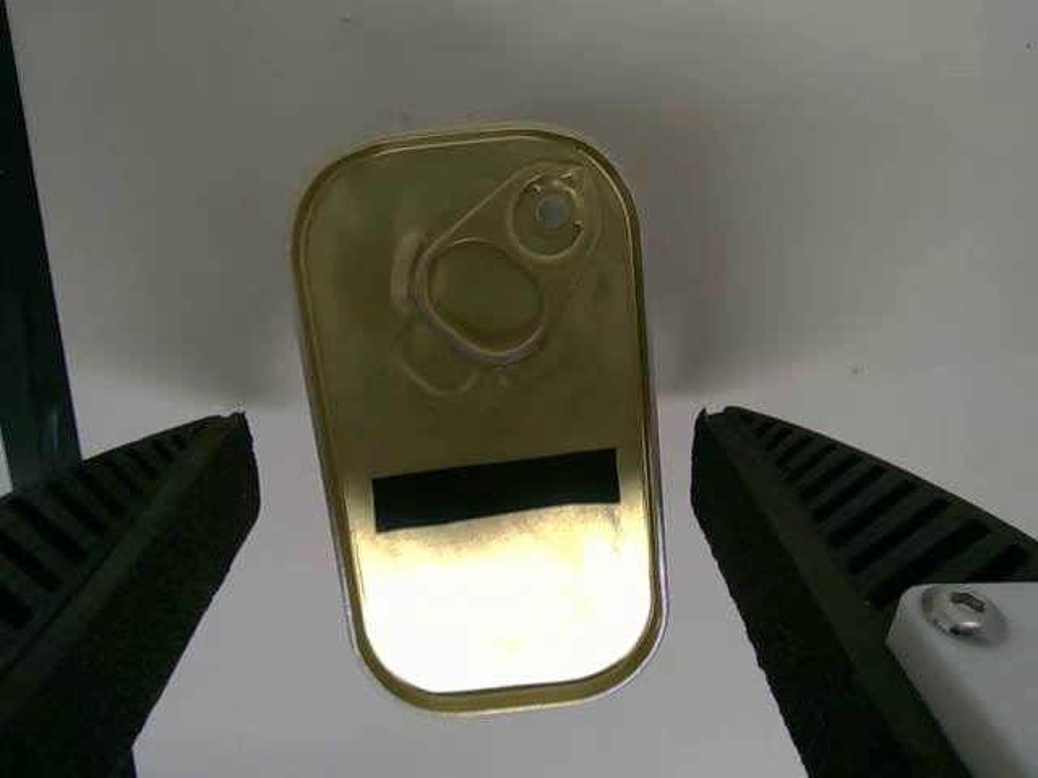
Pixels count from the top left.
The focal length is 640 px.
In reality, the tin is 6.0 cm wide.
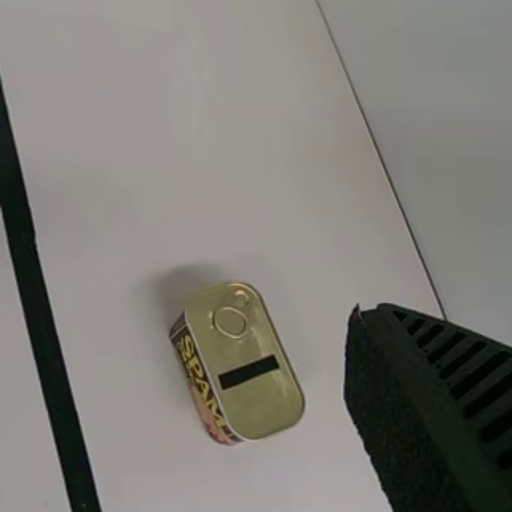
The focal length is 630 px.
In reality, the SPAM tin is 6.5 cm wide.
